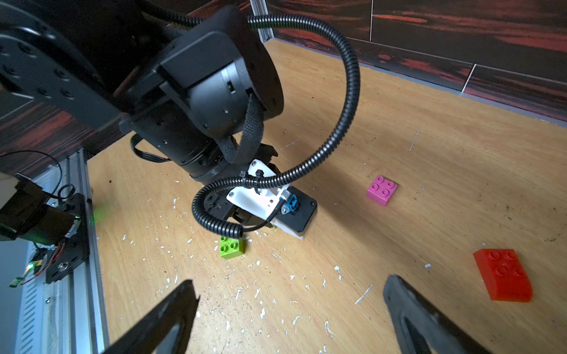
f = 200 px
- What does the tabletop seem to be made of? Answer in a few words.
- Wood or wood-look board
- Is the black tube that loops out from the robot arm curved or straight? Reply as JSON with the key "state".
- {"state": "curved"}
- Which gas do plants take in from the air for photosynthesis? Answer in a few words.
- Carbon dioxide
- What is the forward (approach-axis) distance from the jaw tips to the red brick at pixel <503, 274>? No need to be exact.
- 84 millimetres
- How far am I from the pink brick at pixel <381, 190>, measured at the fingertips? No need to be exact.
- 250 millimetres
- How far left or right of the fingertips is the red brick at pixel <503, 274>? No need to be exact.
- right 230 millimetres
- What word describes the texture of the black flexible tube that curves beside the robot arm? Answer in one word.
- Ribbed
